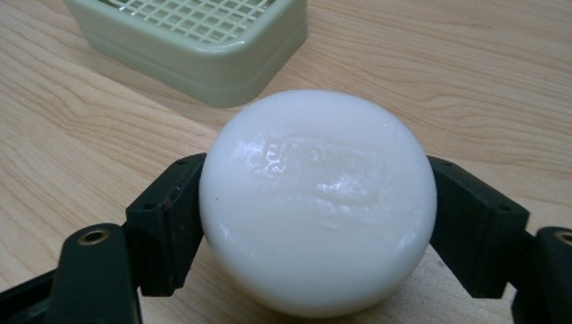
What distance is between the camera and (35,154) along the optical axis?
138mm

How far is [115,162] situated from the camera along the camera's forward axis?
0.135 metres

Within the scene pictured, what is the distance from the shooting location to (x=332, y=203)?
70 mm

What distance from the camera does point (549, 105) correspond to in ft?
0.485

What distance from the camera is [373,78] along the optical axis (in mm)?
159

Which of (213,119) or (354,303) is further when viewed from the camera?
(213,119)

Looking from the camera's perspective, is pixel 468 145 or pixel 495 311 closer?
pixel 495 311

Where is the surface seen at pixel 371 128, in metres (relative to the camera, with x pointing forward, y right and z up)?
(0.079, 0.023, 0.009)

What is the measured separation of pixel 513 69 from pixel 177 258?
193 mm

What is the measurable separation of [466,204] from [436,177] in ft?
0.043

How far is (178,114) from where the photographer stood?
0.149 m

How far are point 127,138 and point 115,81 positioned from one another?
42mm

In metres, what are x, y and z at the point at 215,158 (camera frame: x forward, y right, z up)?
(0.079, -0.019, 0.001)

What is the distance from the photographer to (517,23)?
0.597 ft

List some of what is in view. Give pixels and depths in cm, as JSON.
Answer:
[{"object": "pale green soap dish", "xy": [196, 41], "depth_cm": 12.7}]

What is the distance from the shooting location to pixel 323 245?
2.59 inches

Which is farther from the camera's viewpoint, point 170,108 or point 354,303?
point 170,108

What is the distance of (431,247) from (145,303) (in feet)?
0.358
